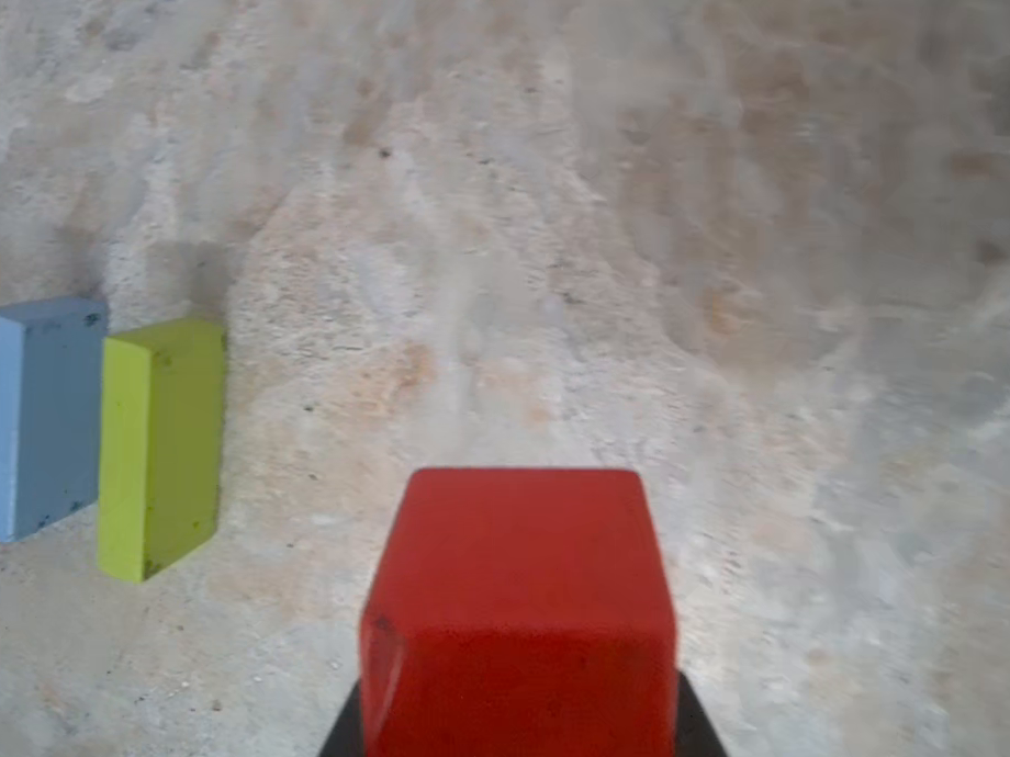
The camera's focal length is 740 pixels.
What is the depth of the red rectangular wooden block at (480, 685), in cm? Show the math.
Actual size ≈ 3.0 cm
Endpoints: (359, 685), (676, 685)
Size in pixels = 676 - 359 = 317 px
Depth = focal length × actual size / size in pixels = 740 × 3.0 / 317 = 7.0 cm
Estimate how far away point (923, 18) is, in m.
0.151
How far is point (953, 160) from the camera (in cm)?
15.2
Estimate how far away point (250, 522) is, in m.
0.216
